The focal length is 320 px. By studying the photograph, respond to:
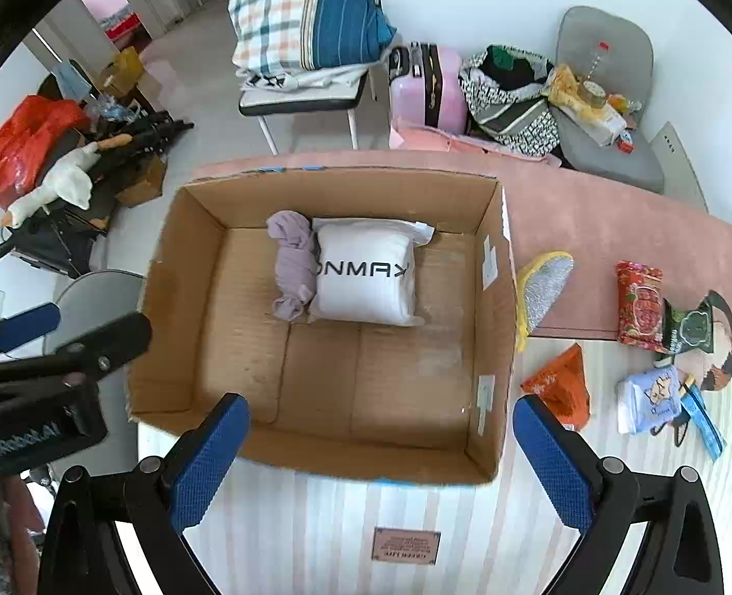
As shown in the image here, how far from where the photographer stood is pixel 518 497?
271mm

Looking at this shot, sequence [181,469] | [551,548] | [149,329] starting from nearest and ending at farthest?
[181,469] → [149,329] → [551,548]

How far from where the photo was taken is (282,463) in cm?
21.0

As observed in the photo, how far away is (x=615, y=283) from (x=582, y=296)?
0.201ft

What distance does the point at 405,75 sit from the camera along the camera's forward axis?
74.3cm

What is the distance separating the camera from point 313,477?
1.001ft

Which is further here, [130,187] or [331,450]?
[130,187]

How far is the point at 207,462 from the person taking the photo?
0.252 ft

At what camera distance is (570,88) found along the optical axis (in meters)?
0.661

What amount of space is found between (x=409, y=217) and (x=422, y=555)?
1.249ft

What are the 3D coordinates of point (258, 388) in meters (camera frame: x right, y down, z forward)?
(-0.121, 0.100, 0.329)

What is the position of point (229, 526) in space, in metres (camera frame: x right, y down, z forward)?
(-0.176, 0.285, 0.295)

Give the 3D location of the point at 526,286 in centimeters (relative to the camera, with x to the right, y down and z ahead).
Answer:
(16.5, -1.2, 29.8)

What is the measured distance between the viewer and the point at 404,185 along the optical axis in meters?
0.282

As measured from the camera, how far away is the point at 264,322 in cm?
34.8

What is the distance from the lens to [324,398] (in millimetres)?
319

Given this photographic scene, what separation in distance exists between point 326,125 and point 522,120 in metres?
0.918

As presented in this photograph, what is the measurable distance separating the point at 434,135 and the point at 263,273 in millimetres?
740

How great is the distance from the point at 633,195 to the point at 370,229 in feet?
1.367

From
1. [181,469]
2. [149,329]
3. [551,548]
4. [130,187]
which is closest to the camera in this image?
[181,469]

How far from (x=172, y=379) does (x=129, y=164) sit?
173.2 centimetres
